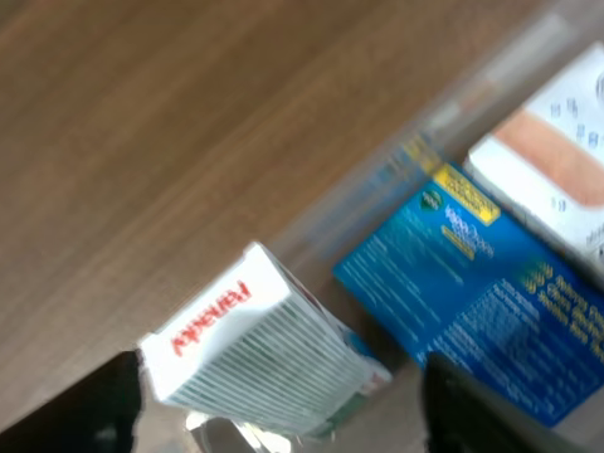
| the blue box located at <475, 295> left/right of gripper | right |
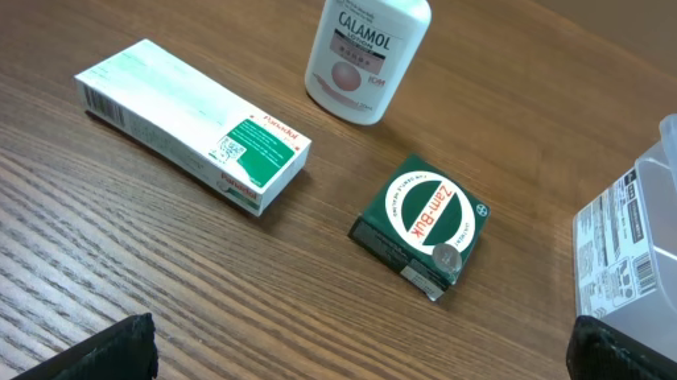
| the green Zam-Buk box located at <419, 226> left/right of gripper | right |
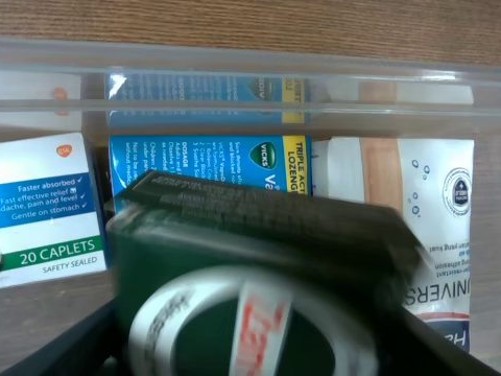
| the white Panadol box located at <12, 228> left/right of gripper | left |
